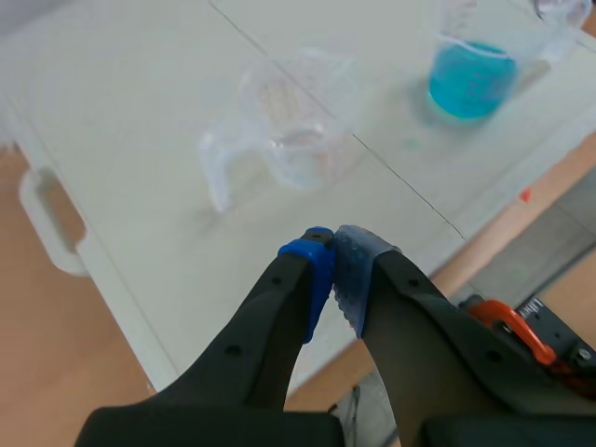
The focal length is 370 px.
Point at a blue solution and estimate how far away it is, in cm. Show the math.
Pixel: (470, 84)
Edges: (432, 74), (507, 93)
Span in pixels = √((507 - 432)² + (93 - 74)²) = 77 px
Real span ≈ 7.0 cm
Depth = focal length × real span / span in pixels = 370 × 7.0 / 77 = 33.6 cm
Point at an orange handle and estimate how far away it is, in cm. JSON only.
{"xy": [491, 311], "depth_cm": 48.7}
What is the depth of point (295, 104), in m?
0.380
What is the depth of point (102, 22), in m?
0.455
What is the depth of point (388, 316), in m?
0.094
